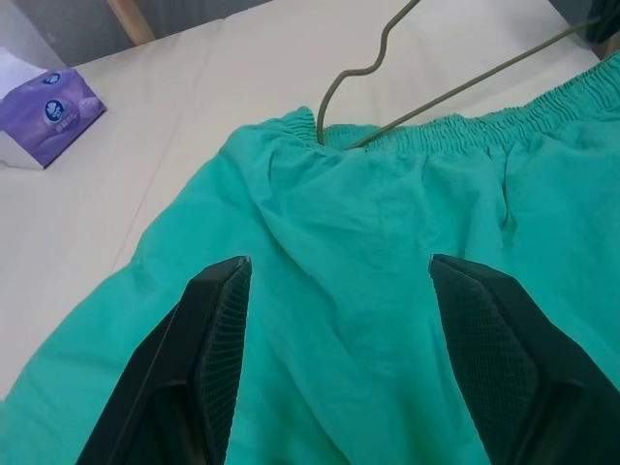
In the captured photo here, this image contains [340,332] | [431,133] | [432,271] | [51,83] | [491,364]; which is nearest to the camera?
[491,364]

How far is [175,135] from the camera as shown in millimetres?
401

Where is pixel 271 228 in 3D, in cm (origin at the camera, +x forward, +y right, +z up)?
(21.6, -2.2, 0.4)

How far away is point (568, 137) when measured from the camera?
20.1 centimetres

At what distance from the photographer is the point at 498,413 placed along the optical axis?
0.070m

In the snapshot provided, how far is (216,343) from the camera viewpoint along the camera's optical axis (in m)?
0.071

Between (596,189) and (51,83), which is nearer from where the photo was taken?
(596,189)

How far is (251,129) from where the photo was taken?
0.873ft

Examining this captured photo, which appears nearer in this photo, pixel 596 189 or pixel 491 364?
pixel 491 364

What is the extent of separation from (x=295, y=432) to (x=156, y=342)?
0.108 m

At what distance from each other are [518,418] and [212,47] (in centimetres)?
58.5

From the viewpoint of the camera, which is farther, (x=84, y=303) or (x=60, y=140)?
(x=60, y=140)

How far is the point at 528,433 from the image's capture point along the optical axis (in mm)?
62

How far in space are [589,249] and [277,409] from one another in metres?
0.150

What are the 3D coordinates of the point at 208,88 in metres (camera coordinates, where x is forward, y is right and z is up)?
(0.451, -0.120, 0.173)

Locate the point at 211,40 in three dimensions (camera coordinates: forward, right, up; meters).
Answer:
(0.562, -0.146, 0.288)

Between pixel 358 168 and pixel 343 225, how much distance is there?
43mm

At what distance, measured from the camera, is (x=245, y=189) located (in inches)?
9.50

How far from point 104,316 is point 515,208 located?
0.752 feet

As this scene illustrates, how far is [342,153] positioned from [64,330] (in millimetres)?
198

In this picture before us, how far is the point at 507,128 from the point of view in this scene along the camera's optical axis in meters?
0.224

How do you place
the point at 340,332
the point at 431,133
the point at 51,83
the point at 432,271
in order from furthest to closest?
the point at 51,83 → the point at 431,133 → the point at 340,332 → the point at 432,271

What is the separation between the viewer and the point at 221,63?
49.0 centimetres
